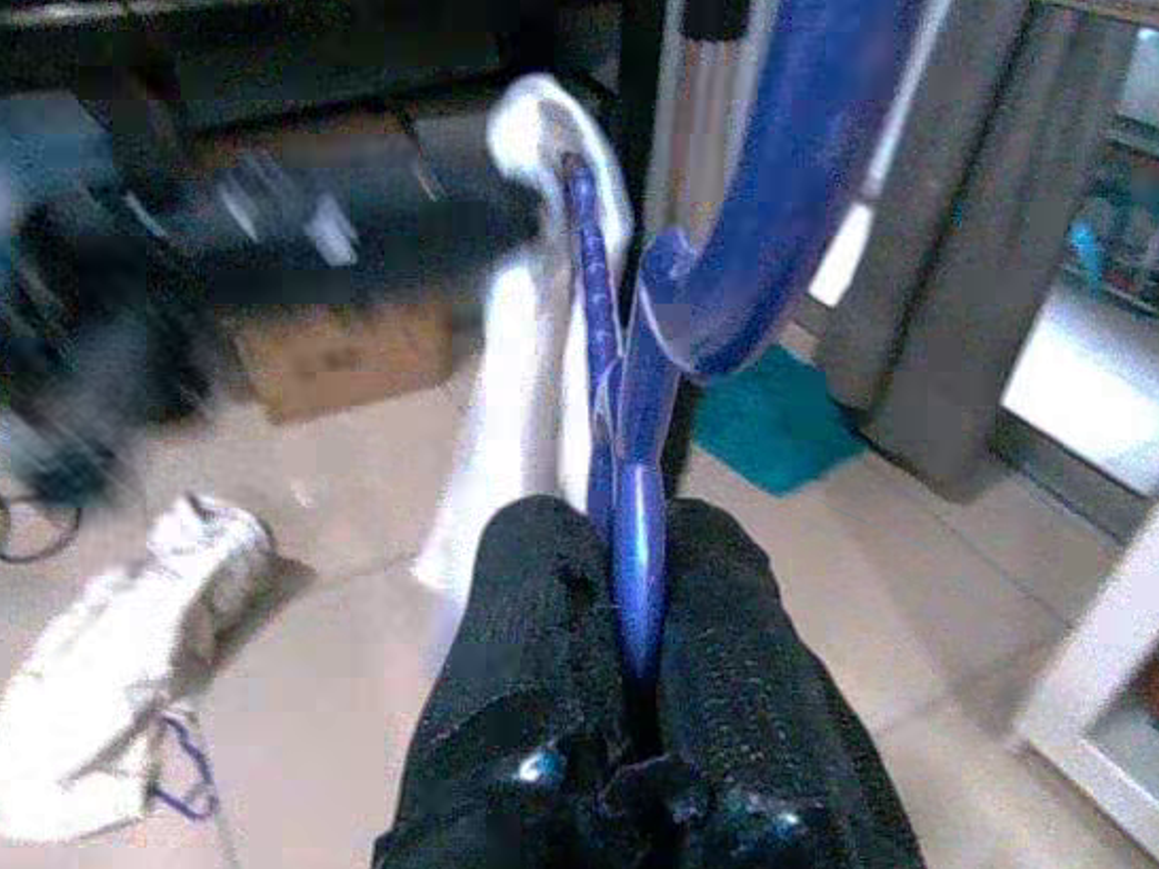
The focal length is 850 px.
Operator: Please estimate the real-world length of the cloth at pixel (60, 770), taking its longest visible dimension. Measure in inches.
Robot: Probably 18.4 inches.
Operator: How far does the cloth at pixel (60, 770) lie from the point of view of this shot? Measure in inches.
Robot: 37.7 inches or so.
